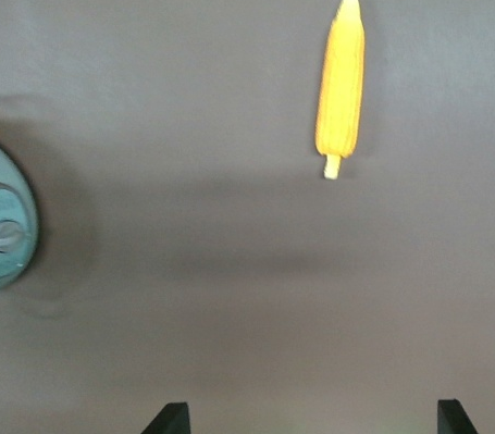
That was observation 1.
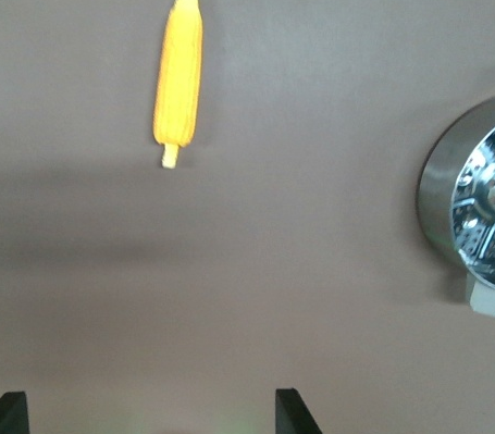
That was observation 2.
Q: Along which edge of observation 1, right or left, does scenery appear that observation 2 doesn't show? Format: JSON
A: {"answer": "left"}
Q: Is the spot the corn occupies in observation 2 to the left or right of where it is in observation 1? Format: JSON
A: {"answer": "left"}
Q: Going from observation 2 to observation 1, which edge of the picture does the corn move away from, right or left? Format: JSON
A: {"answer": "left"}
